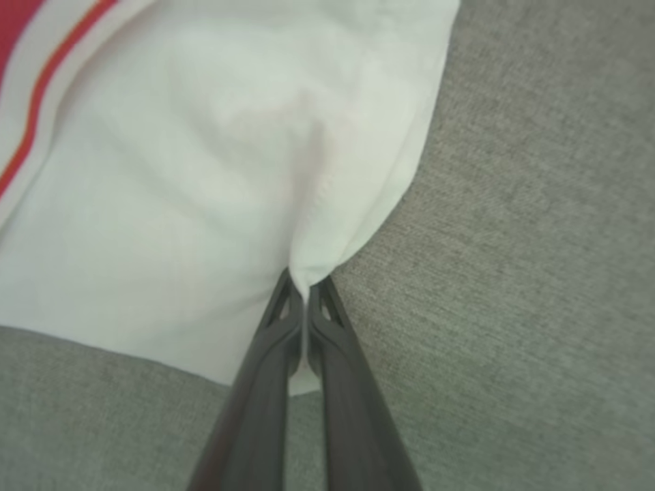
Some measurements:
(1) How much distance separates the camera from point (308, 124) (centimeters)? Number only.
Solution: 8.6
(2) Estimate the camera's range to point (471, 139). (in centimeters) Number only.
Solution: 9.3
(3) Is the separation between point (207, 67) and the camera under 3 centimeters? (Y/N)
Solution: N.
(4) is point (123, 397) further away than 4.4 centimeters from cam
(Y/N)
Solution: Y.
(5) how far away is point (142, 41) from the camera in this shot
(in centimeters) Number only.
Solution: 8.3
(6) Looking at this photo, what's the depth of point (193, 363) (centimeters)? Number only.
Solution: 9.8
(7) Depth reading at point (136, 294) (centimeters)? Number only.
Solution: 9.3
